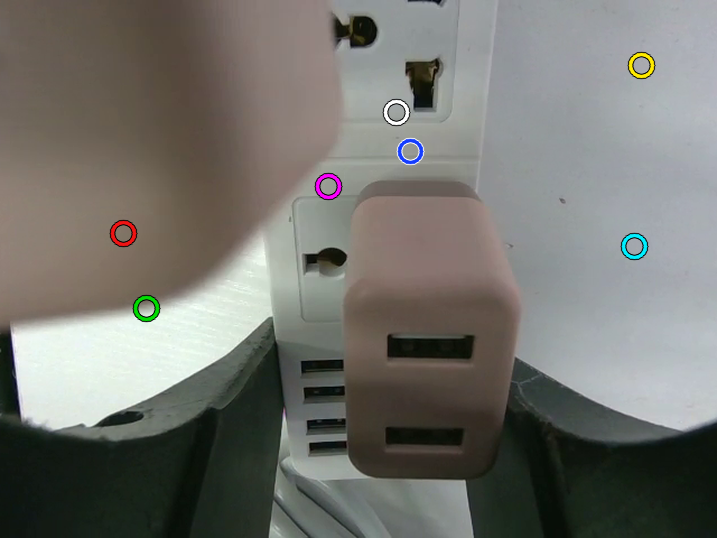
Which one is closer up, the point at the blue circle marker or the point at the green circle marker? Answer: the point at the blue circle marker
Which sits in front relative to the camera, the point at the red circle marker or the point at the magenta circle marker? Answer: the point at the red circle marker
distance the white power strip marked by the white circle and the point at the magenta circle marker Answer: 2.1 cm
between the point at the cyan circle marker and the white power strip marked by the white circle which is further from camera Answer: the point at the cyan circle marker
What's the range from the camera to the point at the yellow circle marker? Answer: 12.9 cm
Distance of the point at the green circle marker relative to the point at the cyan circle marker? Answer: 16.3 cm
